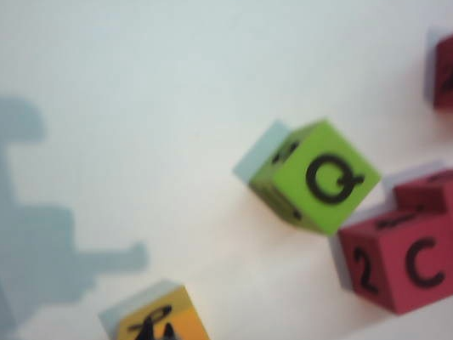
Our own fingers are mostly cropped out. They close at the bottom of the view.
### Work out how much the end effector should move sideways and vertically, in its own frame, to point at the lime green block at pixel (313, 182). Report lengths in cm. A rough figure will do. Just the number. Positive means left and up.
-8, -3

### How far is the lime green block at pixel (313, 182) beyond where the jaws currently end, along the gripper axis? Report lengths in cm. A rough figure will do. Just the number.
14

